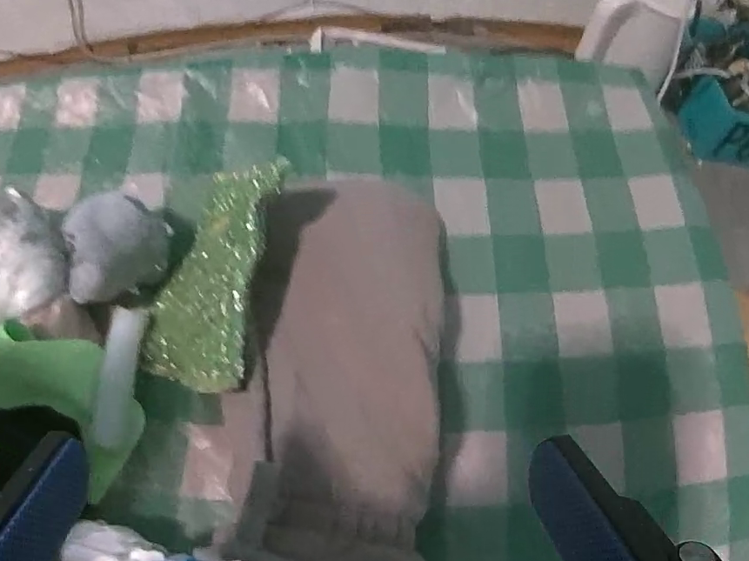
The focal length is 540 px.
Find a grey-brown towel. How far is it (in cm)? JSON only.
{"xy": [333, 419], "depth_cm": 20.6}
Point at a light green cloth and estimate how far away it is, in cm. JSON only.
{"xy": [10, 369], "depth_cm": 21.8}
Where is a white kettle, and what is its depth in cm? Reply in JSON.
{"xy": [638, 19], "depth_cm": 57.6}
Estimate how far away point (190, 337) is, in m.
0.24
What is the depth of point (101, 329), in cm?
26.5
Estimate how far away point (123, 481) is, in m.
0.24
